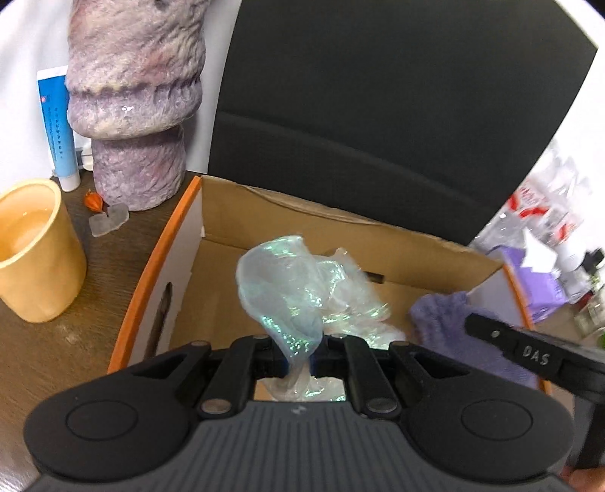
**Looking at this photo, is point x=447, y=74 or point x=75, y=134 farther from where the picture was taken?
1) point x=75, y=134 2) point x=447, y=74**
1

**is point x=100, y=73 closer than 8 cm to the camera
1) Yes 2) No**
2

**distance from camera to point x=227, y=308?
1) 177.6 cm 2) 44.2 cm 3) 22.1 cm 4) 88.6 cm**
3

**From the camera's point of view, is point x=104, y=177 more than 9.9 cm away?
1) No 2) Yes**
2

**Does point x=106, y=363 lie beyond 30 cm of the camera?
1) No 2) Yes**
1

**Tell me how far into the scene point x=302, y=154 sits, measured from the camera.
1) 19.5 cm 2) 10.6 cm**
1

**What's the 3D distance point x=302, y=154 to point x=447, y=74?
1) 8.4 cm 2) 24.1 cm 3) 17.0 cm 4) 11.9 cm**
4

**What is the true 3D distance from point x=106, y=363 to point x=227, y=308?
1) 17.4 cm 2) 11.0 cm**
2

